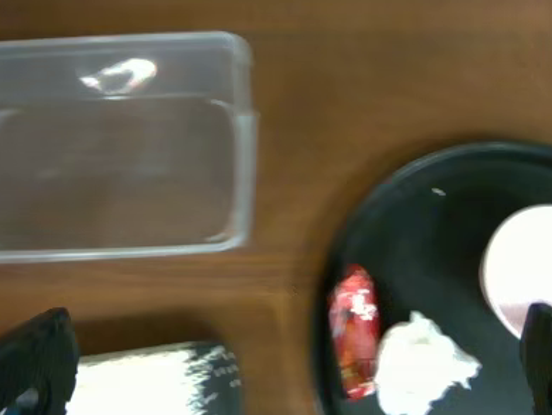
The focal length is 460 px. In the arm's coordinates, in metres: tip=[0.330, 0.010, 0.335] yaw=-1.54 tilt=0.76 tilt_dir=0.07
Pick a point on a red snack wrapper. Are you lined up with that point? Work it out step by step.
Red snack wrapper: pixel (353, 303)
Going straight down, the gripper lands at: (314, 316)
Offset right in the image ≈ 0.032 m
Offset up in the image ≈ 0.010 m
Image right, in the arm's axes = (cos(yaw), sin(yaw)) = (cos(-1.54), sin(-1.54)) = (0.031, -1.000)
Image up, in the arm's axes = (-sin(yaw), cos(yaw)) = (1.000, 0.031)
Move = offset right × image right + offset up × image up = 0.032 × (0.031, -1.000) + 0.010 × (1.000, 0.031) = (0.011, -0.032) m
New position = tip + move = (0.330, 0.010) + (0.011, -0.032) = (0.341, -0.022) m
Length of the move = √(0.011² + (-0.032)²) = 0.034 m
Lined up (within 0.02 m)? 0.034 ≥ 0.02, so no
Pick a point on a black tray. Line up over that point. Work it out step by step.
Black tray: pixel (416, 232)
Going straight down, the gripper lands at: (314, 316)
Offset right in the image ≈ 0.096 m
Offset up in the image ≈ 0.076 m
Image right, in the arm's axes = (cos(yaw), sin(yaw)) = (cos(-1.54), sin(-1.54)) = (0.031, -1.000)
Image up, in the arm's axes = (-sin(yaw), cos(yaw)) = (1.000, 0.031)
Move = offset right × image right + offset up × image up = 0.096 × (0.031, -1.000) + 0.076 × (1.000, 0.031) = (0.079, -0.094) m
New position = tip + move = (0.330, 0.010) + (0.079, -0.094) = (0.409, -0.084) m
Length of the move = √(0.079² + (-0.094)²) = 0.123 m
Lined up already (within 0.02 m)? 0.123 ≥ 0.02, so no
